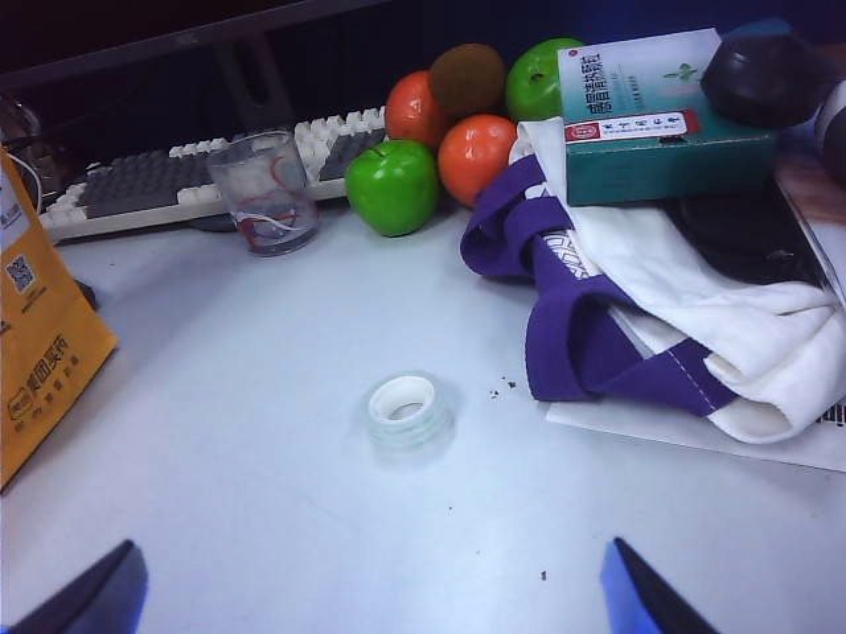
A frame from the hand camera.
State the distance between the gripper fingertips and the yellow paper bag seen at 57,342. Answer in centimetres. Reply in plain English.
Straight-line range from the fingertips to the yellow paper bag seen at 57,342: 38.9 cm.

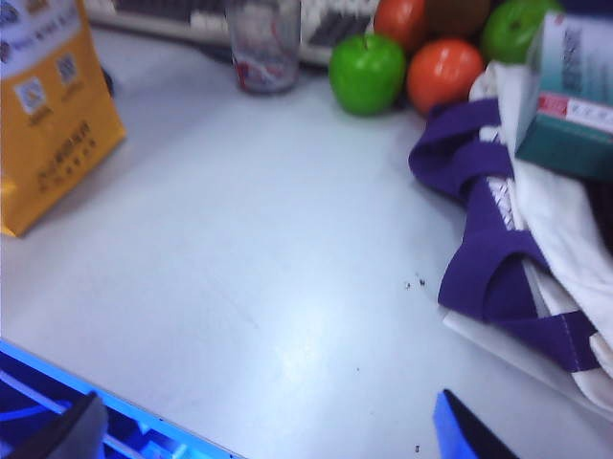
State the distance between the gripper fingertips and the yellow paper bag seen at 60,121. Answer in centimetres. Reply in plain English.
Straight-line range from the fingertips to the yellow paper bag seen at 60,121: 32.7 cm.

